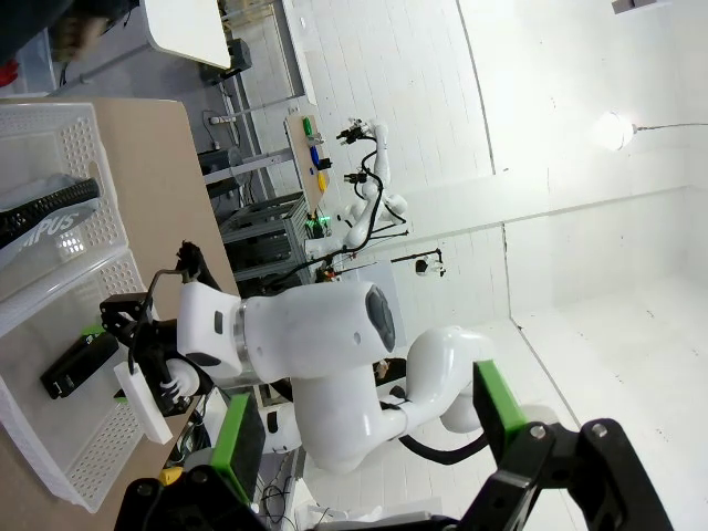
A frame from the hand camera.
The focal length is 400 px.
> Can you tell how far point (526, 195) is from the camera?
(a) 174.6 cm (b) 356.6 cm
b
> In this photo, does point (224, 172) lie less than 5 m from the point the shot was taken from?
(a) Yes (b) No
a
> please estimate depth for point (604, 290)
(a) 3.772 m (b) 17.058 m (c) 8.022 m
a
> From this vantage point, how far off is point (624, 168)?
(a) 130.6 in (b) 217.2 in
a
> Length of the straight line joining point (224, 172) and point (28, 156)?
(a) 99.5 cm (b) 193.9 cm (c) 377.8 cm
b
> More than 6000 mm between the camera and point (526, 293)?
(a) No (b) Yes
a
